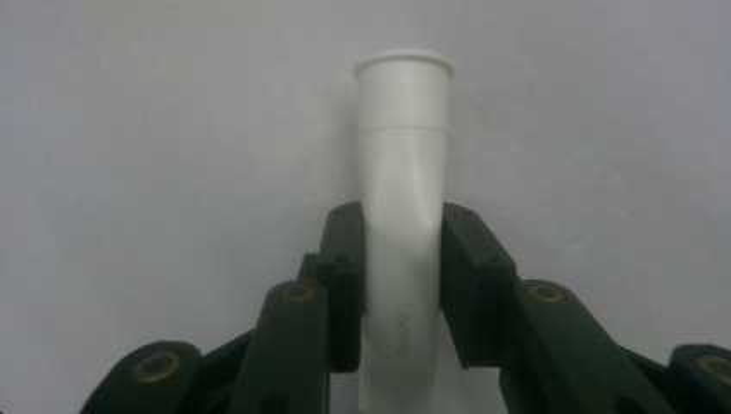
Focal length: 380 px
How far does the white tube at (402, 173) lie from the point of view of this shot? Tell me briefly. Approximately 8 cm.
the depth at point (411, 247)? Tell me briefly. It's about 8 cm away.
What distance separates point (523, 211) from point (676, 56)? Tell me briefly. ~7 cm
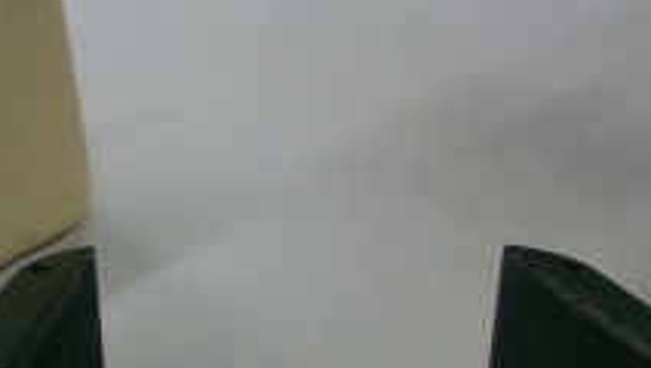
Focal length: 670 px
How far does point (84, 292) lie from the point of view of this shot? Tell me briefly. Approximately 9 cm.
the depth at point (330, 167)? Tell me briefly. It's about 28 cm away.
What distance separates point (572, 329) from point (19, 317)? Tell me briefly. ~7 cm
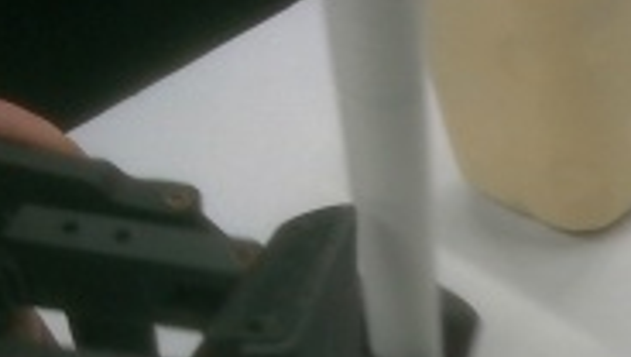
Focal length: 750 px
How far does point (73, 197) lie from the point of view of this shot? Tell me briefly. Approximately 16 cm.
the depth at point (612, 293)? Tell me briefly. It's about 25 cm away.
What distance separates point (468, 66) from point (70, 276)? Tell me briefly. ~16 cm
